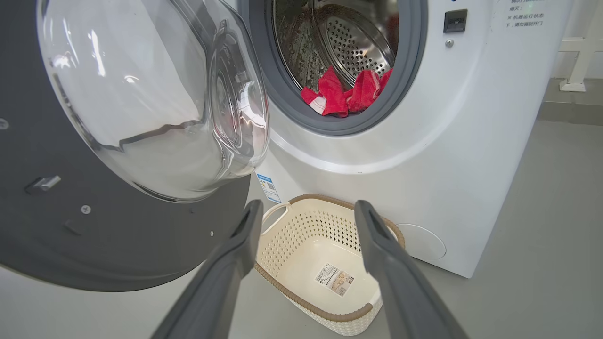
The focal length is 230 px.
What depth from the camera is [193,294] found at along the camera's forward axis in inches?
2.50

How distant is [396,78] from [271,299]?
1.653 ft

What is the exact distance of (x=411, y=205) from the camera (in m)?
0.41

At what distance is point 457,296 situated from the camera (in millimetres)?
438

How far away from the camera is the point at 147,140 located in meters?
0.21

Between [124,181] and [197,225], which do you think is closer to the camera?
[124,181]

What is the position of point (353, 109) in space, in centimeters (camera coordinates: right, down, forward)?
(10.2, -15.4, 44.6)

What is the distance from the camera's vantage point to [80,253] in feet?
0.56

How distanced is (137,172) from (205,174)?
7.0 centimetres

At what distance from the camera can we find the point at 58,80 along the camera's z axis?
154 millimetres

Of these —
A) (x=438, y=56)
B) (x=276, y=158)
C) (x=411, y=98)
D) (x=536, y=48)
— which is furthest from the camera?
(x=276, y=158)

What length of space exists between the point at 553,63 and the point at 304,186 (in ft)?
1.50

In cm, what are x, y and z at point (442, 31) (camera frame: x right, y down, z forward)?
(15.7, -17.5, 24.7)

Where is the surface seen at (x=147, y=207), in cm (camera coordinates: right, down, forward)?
(-14.7, 1.8, 22.0)

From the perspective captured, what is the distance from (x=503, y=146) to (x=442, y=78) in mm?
109

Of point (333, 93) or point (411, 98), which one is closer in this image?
point (411, 98)

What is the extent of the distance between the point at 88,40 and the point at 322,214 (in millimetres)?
492

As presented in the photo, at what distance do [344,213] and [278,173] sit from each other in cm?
21.0

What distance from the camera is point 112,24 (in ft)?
0.59

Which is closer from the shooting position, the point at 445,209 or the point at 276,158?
the point at 445,209

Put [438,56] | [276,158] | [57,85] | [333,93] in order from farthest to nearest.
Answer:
[276,158] → [333,93] → [438,56] → [57,85]

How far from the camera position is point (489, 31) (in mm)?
213

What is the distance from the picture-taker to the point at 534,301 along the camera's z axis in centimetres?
39.6
